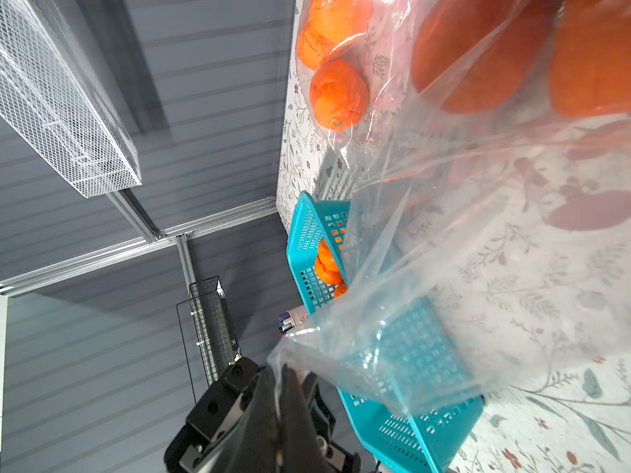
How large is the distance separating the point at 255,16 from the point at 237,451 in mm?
601

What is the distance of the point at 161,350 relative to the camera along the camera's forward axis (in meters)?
0.754

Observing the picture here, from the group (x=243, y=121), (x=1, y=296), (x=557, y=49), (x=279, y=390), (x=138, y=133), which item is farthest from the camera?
(x=1, y=296)

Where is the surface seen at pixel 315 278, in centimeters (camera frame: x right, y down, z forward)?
(-0.5, 8.3, 58.0)

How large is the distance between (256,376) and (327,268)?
0.364m

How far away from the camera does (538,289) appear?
0.243 m

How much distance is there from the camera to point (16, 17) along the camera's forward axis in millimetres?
245

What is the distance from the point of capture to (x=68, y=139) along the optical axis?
354mm

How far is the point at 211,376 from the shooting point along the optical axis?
0.736m

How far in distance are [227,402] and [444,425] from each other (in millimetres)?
264

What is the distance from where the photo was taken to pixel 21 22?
0.249 metres

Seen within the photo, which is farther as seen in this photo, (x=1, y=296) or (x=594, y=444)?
(x=1, y=296)

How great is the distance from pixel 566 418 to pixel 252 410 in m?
0.316

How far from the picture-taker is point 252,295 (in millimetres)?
875

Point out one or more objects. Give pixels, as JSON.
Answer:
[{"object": "bag", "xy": [448, 254]}]

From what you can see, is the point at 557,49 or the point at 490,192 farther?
the point at 490,192

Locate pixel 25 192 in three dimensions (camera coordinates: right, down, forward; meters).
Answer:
(-0.648, -0.092, 0.509)

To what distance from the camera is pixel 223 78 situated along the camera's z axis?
531 millimetres
